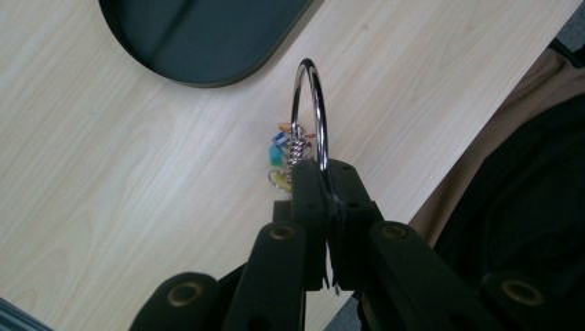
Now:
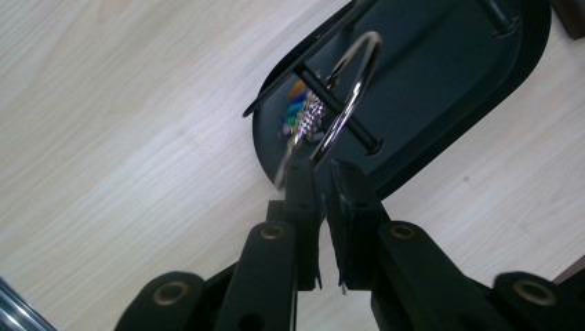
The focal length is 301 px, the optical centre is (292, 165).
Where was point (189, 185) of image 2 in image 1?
[69, 98]
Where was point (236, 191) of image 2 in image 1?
[120, 93]
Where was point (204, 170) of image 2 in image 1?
[81, 78]
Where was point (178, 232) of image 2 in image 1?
[72, 150]
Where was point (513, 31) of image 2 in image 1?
out of view
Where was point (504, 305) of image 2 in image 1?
on the gripper
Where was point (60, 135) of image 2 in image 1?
out of view
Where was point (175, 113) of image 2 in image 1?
[32, 23]
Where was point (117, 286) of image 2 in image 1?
[24, 221]
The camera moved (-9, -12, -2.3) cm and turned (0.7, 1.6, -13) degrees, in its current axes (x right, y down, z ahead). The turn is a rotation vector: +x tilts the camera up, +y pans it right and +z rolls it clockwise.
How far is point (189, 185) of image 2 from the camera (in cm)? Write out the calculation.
Same point in image 1: (69, 98)
Lens distortion: small
Without the rotation = (69, 98) rotated by (-0.7, -1.6, 13) degrees = (78, 50)
Shift in y = 50 - 185 = -135 px
Pixels from centre = 50 - 165 = -115 px
Depth = (focal length * move down - pixels from centre * move ahead) / shift = (301 * (-12) - (-115) * (-2.3)) / (-135) = (-3612 - 264.5) / (-135) = -3876.5 / (-135) = 28.7 cm
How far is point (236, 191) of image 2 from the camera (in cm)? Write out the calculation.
Same point in image 1: (120, 93)
Lens distortion: small
Without the rotation = (120, 93) rotated by (-0.7, -1.6, 13) degrees = (130, 58)
Shift in y = 58 - 191 = -133 px
Pixels from centre = 58 - 165 = -107 px
Depth = (focal length * move down - pixels from centre * move ahead) / shift = (301 * (-12) - (-107) * (-2.3)) / (-133) = (-3612 - 246.1) / (-133) = -3858.1 / (-133) = 29.0 cm
